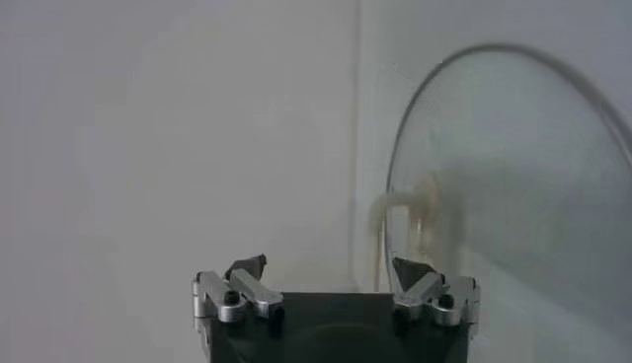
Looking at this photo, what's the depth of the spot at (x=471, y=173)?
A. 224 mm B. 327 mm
A. 224 mm

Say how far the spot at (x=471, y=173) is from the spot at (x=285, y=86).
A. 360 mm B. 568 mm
A. 360 mm

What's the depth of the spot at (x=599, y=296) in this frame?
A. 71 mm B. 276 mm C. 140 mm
C. 140 mm

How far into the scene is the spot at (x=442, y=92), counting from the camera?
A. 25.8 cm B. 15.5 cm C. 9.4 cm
A. 25.8 cm

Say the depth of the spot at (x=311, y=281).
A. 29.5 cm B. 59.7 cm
B. 59.7 cm

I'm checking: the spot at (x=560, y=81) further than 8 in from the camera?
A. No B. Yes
A. No

